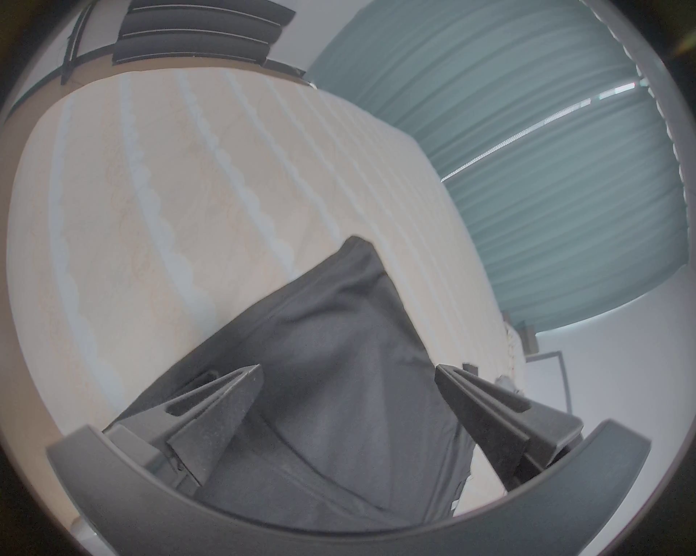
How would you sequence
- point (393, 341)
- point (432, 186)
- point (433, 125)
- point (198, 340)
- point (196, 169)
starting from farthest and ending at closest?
point (433, 125) → point (432, 186) → point (393, 341) → point (196, 169) → point (198, 340)

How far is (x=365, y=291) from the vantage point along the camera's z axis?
0.204m

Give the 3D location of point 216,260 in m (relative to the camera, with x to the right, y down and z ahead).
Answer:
(-0.096, -0.013, 0.121)

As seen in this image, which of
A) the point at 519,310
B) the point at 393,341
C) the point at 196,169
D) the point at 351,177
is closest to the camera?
the point at 196,169

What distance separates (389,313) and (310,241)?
0.123 m

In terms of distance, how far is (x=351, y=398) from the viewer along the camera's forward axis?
0.155 meters

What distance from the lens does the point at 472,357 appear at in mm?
431

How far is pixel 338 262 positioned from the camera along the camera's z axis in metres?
0.191

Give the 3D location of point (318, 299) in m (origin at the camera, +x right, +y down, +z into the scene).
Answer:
(-0.025, 0.019, 0.164)

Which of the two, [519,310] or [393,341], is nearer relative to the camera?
[393,341]

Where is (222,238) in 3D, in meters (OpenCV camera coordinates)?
(-0.097, -0.031, 0.128)

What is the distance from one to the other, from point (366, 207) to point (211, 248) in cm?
22.6

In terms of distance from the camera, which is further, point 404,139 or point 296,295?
point 404,139

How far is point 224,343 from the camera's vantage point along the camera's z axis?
0.348 ft

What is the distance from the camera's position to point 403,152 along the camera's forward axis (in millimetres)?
602

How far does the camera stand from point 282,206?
175 mm

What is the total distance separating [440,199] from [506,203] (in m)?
0.819

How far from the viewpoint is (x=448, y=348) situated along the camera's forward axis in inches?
13.07

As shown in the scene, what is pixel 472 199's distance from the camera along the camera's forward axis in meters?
1.174

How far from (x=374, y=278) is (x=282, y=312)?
11.4 centimetres

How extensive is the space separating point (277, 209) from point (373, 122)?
1.946 ft

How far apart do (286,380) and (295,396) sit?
1.4 cm

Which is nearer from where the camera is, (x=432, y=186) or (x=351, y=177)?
(x=351, y=177)
